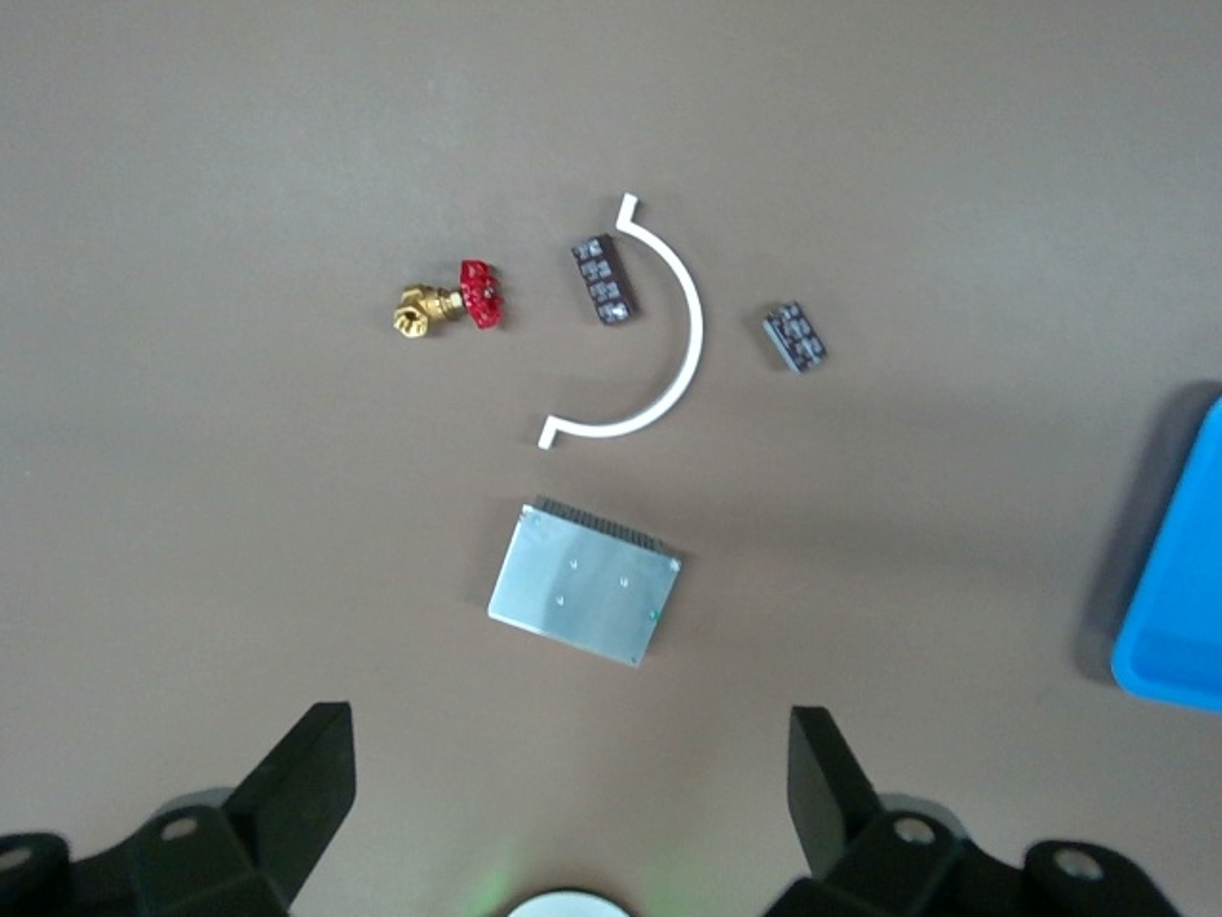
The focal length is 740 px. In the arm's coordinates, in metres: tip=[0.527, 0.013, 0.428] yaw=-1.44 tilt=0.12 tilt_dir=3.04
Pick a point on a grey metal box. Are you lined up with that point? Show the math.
Grey metal box: pixel (587, 581)
Where the gripper would land: (618, 433)
Error right in the picture ~ -0.026 m
Error up in the picture ~ -0.112 m
Picture right, in the arm's axes = (cos(yaw), sin(yaw)) = (cos(-1.44), sin(-1.44)) = (0.130, -0.991)
Picture up, in the arm's axes = (-sin(yaw), cos(yaw)) = (0.991, 0.130)
Move = error right * picture right + error up * picture up = -0.026 * (0.130, -0.991) + (-0.112) * (0.991, 0.130) = (-0.114, 0.011) m
Goal = tip + move = (0.527, 0.013) + (-0.114, 0.011) = (0.413, 0.024) m
Length of the move = sqrt((-0.114)**2 + 0.011**2) = 0.115 m
Lined up (within 0.02 m)? 0.115 >= 0.02, so no
